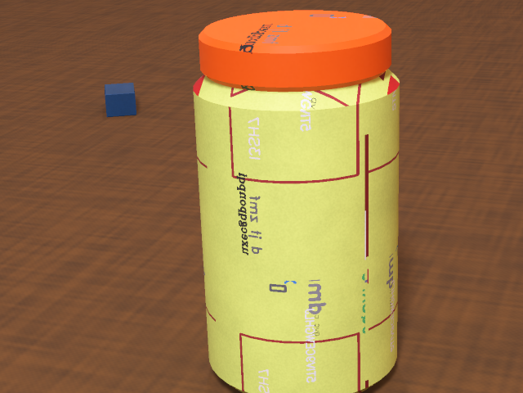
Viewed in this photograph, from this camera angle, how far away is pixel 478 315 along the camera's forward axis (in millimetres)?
445

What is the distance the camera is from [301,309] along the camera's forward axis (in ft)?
1.19

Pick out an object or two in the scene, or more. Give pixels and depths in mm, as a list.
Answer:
- block [120,100]: 755 mm

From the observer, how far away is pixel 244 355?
1.237ft

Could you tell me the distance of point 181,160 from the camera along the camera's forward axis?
25.88 inches

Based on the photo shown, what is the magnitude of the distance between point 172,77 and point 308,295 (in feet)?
1.73

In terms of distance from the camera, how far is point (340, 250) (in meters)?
0.36

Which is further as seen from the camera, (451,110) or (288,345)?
(451,110)

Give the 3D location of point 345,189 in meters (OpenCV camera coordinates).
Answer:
(0.028, -0.002, 0.351)

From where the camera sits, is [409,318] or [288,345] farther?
[409,318]

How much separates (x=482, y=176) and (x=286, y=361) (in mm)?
276

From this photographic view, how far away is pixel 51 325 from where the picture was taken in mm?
451

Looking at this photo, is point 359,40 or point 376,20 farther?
point 376,20

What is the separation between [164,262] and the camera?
0.51 m

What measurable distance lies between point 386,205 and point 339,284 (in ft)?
0.10

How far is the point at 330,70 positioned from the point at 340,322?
89mm

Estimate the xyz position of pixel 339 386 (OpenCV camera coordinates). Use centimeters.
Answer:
(2.8, 6.7, 37.5)

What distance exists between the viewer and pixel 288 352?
1.211 feet
